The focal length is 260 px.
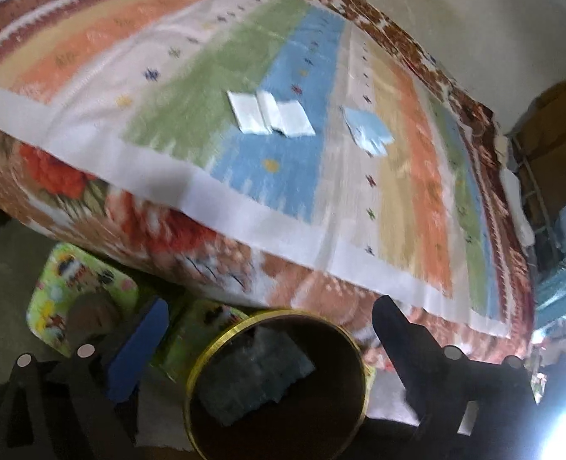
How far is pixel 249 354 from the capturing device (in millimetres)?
376

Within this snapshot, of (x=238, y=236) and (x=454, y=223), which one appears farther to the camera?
(x=454, y=223)

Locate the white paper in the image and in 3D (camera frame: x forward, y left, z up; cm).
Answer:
(270,114), at (29.3, 1.4, 14.2)

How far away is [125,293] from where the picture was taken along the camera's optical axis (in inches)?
16.60

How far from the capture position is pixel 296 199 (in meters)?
0.279

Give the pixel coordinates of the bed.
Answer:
(307, 221)

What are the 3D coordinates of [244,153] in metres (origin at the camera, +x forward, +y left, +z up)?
(0.269, 0.041, 0.083)

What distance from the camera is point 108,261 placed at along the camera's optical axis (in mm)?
434

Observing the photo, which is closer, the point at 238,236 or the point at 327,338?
the point at 238,236

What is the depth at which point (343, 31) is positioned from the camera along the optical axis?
1.950 ft

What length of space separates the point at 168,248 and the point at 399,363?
0.222 meters

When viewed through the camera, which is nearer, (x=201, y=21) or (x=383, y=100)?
(x=201, y=21)

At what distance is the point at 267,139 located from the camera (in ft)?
0.960

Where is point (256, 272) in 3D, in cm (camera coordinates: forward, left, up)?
(25.2, 2.6, -4.3)

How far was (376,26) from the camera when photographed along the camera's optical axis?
75.0 centimetres

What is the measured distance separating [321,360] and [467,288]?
1.066 ft

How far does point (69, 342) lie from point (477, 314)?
32.14 inches

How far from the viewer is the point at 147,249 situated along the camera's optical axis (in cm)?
23.7

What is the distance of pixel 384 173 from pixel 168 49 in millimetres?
385
